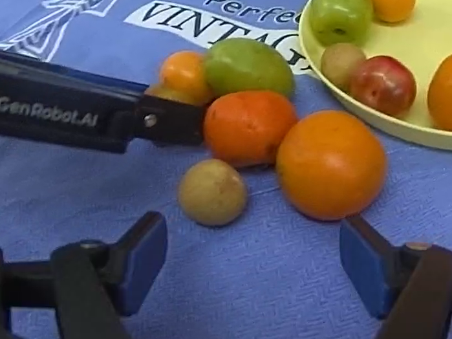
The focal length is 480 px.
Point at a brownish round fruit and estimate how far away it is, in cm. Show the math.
Pixel: (212, 189)
Edge pixels: (188, 170), (237, 219)
Size in pixels = √((237 - 188)² + (219 - 170)²) = 69 px
Real size ≈ 2.7 cm
Distance from the camera = focal length × real size / size in pixels = 480 × 2.7 / 69 = 18.8 cm
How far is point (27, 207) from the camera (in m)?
0.21
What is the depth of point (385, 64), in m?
0.22
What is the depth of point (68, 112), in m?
0.15
